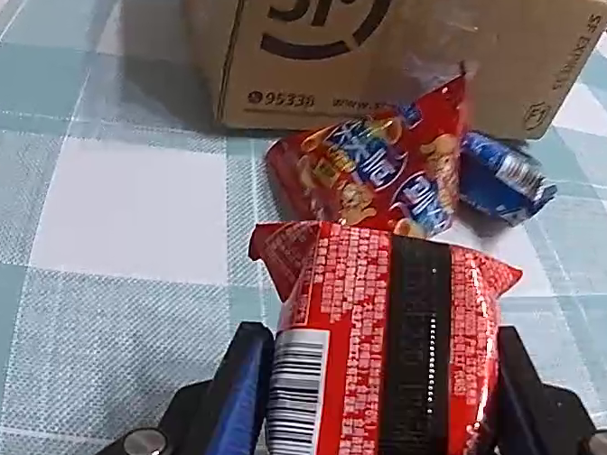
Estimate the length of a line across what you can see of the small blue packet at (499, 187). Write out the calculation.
Actual size ≈ 4.0 cm
Opposite edges: (487, 214), (516, 150)
Apparent size = √((516 - 487)² + (214 - 150)²) = 70 px
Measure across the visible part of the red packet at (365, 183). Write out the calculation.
Actual size ≈ 8.3 cm
Opposite edges: (292, 209), (458, 151)
Apparent size = √((458 - 292)² + (209 - 151)²) = 176 px
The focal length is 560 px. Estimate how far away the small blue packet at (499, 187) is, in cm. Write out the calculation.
Depth = focal length × actual size / apparent size = 560 × 4.0 / 70 = 32.0 cm
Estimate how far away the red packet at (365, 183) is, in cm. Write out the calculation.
Depth = focal length × actual size / apparent size = 560 × 8.3 / 176 = 26.4 cm
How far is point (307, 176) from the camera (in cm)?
25.9
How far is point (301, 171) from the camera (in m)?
0.262
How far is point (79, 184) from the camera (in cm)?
23.6
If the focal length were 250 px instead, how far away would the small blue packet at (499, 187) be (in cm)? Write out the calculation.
Depth = focal length × actual size / apparent size = 250 × 4.0 / 70 = 14.3 cm
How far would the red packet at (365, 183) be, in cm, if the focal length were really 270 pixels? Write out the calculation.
Depth = focal length × actual size / apparent size = 270 × 8.3 / 176 = 12.7 cm
